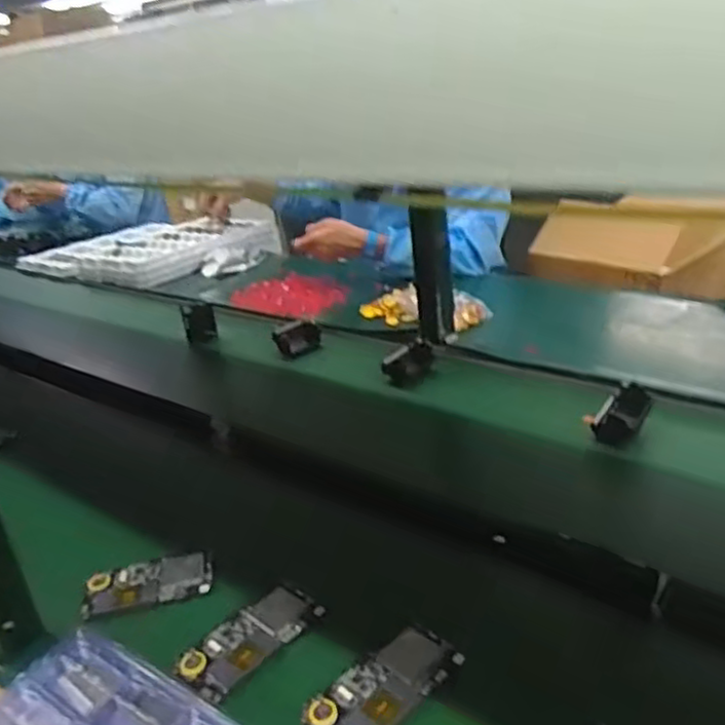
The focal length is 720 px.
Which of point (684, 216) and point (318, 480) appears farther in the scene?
point (684, 216)

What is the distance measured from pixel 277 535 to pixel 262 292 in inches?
19.16

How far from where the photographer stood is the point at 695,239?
4.337ft

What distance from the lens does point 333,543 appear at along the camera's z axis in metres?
1.221

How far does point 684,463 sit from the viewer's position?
0.782 meters

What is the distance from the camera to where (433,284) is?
1024mm

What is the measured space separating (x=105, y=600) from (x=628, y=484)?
55.4 centimetres

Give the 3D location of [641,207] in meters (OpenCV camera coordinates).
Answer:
(0.522, -0.290, 1.340)

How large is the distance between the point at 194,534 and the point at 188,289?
0.703 m

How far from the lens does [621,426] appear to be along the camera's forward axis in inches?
30.95

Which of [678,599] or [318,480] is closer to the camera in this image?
[678,599]

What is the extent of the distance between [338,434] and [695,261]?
29.10 inches

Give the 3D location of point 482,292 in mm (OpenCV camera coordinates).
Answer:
(236, -139, 1412)

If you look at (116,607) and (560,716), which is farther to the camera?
(116,607)

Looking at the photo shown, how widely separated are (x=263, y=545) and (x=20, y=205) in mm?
1535

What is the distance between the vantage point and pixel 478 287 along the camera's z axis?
1435 mm

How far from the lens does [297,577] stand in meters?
1.185

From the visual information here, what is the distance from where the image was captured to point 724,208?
1299mm

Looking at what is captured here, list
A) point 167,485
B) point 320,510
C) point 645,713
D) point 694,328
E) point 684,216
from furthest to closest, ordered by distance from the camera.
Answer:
point 684,216 > point 320,510 > point 694,328 > point 167,485 > point 645,713

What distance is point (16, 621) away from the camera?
1.971ft

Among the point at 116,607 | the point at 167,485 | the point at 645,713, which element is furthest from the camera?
the point at 167,485

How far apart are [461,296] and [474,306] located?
0.030 meters

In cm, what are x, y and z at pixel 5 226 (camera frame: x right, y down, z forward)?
(-110.2, -42.0, 220.8)
